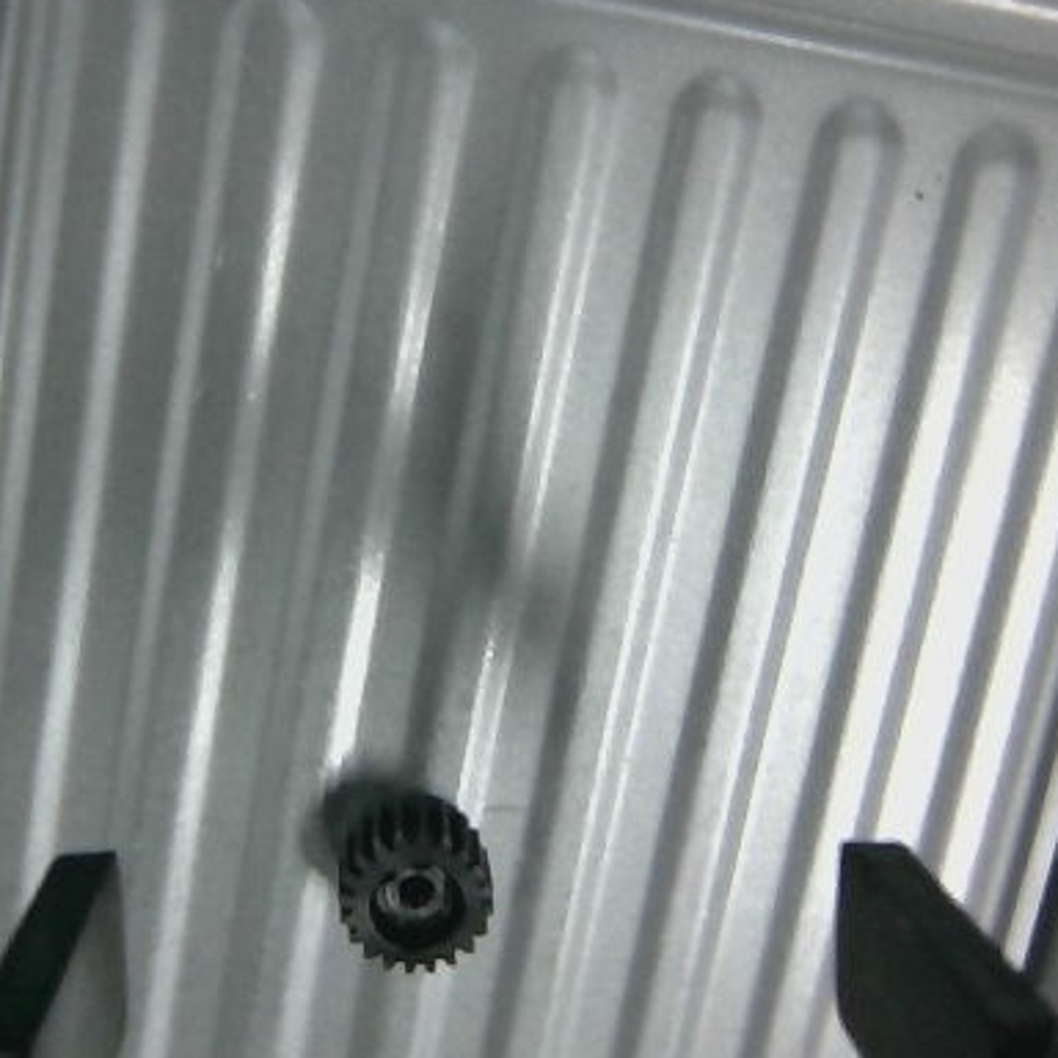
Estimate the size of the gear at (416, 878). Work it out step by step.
Real size ≈ 2.2 cm
Edges: (416, 794), (416, 965)
Size in pixels = 965 - 794 = 171 px
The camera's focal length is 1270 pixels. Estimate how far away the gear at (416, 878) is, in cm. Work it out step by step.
Depth = focal length * real size / size in pixels = 1270 * 2.2 / 171 = 16.3 cm
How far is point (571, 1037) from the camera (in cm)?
19.3
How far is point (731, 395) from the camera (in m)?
0.178
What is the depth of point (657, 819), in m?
0.188
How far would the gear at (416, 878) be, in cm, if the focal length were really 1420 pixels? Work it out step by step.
Depth = focal length * real size / size in pixels = 1420 * 2.2 / 171 = 18.3 cm
